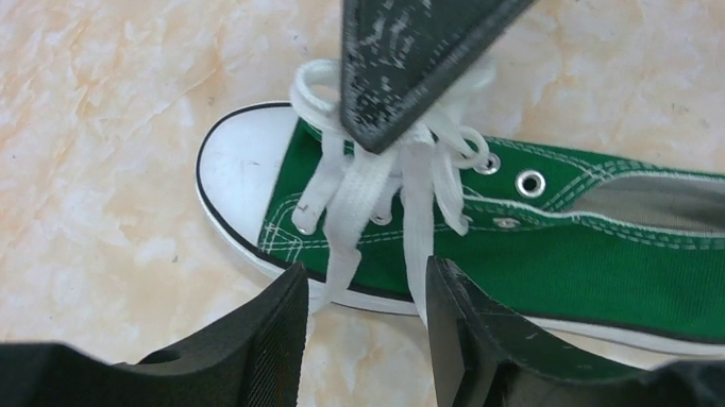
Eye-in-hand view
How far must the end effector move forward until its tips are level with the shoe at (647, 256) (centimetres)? 0.8 centimetres
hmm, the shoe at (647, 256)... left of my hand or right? right
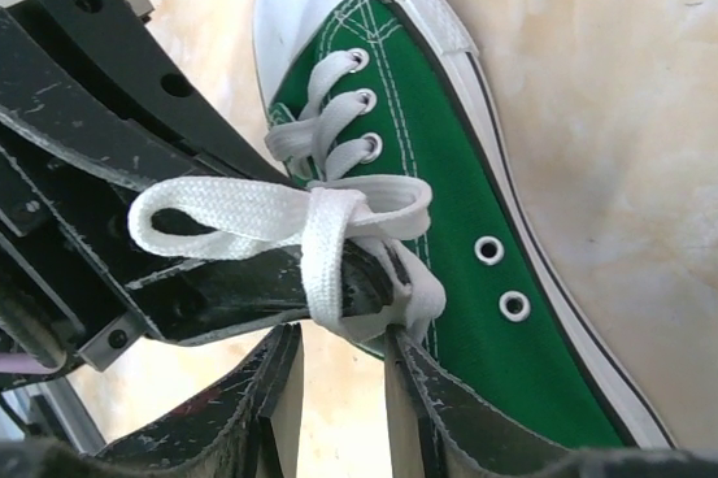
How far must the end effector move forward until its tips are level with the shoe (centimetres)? 7.4 centimetres
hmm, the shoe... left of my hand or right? right
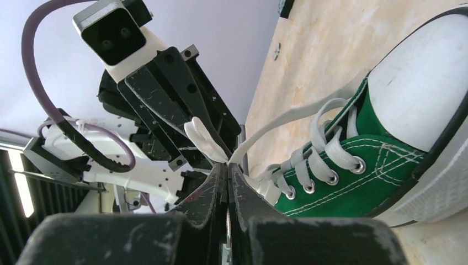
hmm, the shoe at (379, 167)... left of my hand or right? right
